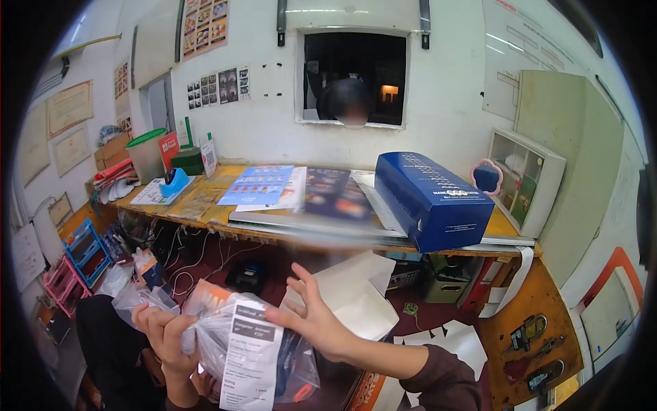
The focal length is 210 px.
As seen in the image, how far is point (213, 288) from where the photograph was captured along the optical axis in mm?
248

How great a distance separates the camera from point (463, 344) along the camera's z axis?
0.576 meters

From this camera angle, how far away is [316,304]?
0.236m

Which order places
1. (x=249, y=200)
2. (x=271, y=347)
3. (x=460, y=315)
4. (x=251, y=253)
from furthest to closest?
(x=251, y=253) → (x=460, y=315) → (x=249, y=200) → (x=271, y=347)

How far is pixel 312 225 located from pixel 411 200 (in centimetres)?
24.3

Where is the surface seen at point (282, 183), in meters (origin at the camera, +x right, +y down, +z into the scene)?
(-0.171, -0.112, 0.699)

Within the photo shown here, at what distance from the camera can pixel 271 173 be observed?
0.761 metres

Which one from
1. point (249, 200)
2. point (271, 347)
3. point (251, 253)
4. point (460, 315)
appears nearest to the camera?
point (271, 347)

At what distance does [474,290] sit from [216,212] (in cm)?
98.0

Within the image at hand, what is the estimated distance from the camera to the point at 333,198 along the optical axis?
24.04 inches

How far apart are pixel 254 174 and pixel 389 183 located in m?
0.516

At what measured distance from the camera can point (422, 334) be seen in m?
0.662

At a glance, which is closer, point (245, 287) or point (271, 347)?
point (271, 347)

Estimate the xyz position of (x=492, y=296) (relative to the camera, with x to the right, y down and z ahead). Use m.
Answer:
(0.570, 0.287, 0.548)

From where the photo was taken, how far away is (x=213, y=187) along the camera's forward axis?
694mm

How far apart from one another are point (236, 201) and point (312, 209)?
0.248 m

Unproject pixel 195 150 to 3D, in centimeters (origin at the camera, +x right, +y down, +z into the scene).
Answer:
(-66.8, -32.1, 82.6)

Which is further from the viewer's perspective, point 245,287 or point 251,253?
point 251,253

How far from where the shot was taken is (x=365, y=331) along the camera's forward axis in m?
0.437

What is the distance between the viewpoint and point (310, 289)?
25.8 cm

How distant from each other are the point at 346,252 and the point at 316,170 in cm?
42.1

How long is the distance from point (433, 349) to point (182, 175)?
0.961 m
